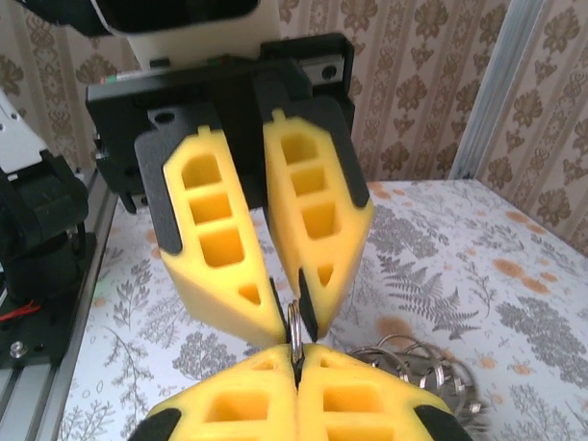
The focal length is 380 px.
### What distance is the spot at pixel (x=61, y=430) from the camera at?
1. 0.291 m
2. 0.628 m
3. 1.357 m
1

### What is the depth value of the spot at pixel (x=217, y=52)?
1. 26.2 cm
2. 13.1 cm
2

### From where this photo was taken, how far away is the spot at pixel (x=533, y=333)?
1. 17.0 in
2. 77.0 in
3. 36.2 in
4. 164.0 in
1

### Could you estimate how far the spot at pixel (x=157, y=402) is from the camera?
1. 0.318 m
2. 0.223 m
1

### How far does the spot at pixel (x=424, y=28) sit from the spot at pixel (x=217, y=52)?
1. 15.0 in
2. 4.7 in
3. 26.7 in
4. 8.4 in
3

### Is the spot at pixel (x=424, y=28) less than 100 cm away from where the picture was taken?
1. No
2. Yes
2

